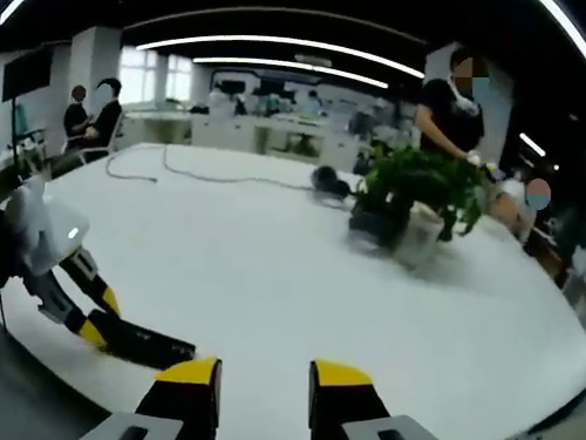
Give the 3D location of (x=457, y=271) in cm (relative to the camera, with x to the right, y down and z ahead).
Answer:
(44.9, 12.6, 55.2)

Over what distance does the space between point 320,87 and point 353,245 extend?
4.96 m

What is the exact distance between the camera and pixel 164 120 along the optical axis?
120.78 inches

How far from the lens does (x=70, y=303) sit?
0.17 meters

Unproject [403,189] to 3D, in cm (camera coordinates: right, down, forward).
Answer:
(25.4, -7.2, 52.5)

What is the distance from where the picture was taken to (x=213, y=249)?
44.5cm

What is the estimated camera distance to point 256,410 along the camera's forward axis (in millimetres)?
203

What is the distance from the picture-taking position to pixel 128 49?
2.95m

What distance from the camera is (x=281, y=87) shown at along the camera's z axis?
15.428 ft

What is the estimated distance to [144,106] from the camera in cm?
389.2

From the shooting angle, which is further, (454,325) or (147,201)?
(147,201)

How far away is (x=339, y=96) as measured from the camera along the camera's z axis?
15.178ft

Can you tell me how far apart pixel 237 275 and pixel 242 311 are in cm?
8.0

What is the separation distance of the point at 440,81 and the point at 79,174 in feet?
5.98

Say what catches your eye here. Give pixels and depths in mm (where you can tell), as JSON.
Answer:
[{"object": "remote", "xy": [154, 349], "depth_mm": 218}, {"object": "potted plant", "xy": [420, 190], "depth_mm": 505}, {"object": "dark cable", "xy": [220, 181]}]

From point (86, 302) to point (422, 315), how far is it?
56.2cm

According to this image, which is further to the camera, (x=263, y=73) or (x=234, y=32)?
(x=263, y=73)
